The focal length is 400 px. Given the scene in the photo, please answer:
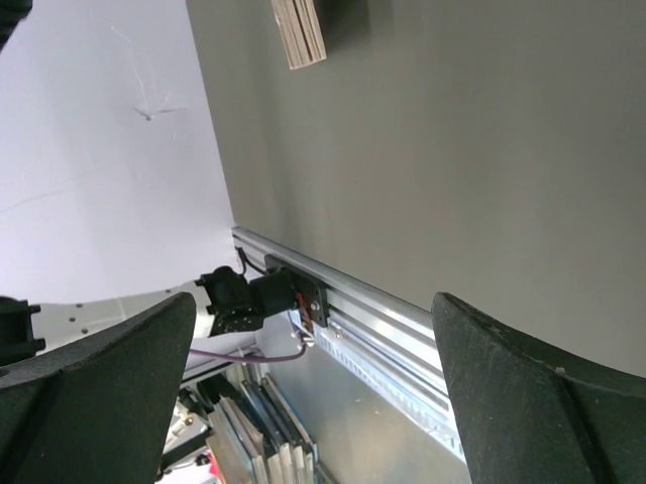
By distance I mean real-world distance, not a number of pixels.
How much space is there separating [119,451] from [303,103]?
41.6cm

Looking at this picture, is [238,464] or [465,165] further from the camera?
[238,464]

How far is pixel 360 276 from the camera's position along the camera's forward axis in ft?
1.46

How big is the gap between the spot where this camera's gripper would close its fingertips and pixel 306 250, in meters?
0.41

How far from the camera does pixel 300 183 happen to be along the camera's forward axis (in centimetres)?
51.6

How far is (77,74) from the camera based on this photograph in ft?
2.25

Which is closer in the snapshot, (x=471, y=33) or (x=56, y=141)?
(x=471, y=33)

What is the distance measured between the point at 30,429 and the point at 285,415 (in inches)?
32.24

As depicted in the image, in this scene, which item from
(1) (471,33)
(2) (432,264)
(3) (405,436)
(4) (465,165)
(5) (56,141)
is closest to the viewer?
(1) (471,33)

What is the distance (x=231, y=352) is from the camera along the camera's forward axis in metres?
0.92

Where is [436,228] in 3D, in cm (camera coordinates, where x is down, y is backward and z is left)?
(-1.4, -32.1, -9.2)

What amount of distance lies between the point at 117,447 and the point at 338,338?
45.0cm

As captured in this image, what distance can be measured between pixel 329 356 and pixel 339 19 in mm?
438

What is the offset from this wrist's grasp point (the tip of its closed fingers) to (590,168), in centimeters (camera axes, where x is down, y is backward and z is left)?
(-6.1, -5.8, -14.6)

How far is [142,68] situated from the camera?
28.76 inches

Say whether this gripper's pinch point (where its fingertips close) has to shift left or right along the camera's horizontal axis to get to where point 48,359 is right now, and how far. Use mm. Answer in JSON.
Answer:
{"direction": "left", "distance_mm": 54}

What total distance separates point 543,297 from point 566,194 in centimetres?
7.1

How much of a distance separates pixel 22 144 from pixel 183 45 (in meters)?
0.34

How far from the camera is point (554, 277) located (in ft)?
0.80

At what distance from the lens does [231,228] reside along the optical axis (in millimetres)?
874

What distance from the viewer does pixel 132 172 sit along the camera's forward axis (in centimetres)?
75.9

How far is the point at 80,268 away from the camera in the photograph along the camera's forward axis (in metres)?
0.75

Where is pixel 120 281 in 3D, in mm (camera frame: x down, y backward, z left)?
(73, -790, 407)

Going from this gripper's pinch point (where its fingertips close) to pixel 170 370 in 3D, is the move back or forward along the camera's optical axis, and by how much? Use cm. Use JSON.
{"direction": "back", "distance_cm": 2.6}

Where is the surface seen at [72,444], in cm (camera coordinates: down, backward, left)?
(3.8, -7.5, 4.8)

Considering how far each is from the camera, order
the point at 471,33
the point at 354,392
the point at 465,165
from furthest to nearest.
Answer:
the point at 354,392, the point at 465,165, the point at 471,33

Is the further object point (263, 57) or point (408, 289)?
point (263, 57)
